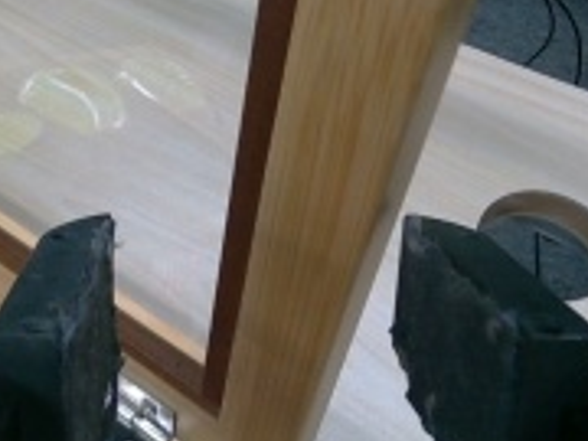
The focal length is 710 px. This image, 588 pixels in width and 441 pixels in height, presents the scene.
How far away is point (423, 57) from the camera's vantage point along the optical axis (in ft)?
0.278

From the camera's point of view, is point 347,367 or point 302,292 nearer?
point 302,292

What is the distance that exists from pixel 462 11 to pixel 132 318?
0.341 ft

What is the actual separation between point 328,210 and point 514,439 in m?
0.041

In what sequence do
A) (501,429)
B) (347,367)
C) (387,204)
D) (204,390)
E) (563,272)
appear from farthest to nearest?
(563,272) > (347,367) > (204,390) > (387,204) > (501,429)

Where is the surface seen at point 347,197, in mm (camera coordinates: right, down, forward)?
(7, -3, 101)

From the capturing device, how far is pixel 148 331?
15.8 centimetres

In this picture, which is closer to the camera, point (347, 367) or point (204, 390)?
point (204, 390)

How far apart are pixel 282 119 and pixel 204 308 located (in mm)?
62

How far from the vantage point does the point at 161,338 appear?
0.157 meters

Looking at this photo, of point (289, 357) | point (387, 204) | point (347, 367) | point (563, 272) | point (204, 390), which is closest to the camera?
point (387, 204)

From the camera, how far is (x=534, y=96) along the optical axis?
1.081 ft

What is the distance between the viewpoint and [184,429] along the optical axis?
158mm

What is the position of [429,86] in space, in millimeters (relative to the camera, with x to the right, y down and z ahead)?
(16, -16, 91)

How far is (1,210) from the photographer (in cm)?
17.5

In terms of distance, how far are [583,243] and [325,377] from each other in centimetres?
19.5

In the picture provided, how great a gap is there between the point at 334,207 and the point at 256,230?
0.016 m

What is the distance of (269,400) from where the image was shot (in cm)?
13.5

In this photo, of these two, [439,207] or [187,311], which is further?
[439,207]

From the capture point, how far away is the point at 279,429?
13.9 centimetres

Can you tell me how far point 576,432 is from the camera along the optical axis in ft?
0.240

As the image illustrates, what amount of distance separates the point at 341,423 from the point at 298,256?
14.5 cm

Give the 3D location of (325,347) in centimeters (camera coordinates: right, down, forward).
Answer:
(0.5, 2.1, 12.0)
